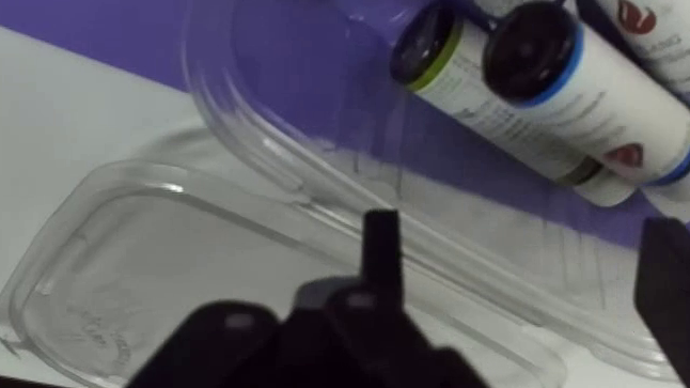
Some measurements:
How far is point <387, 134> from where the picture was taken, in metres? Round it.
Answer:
Roughly 0.24 metres.
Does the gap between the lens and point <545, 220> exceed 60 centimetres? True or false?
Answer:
False.
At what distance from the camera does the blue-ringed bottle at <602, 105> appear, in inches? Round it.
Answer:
Roughly 7 inches.
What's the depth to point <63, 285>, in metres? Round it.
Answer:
Roughly 0.28 metres.
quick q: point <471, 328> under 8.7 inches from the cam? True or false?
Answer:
False.
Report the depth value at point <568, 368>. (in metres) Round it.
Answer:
Roughly 0.31 metres.
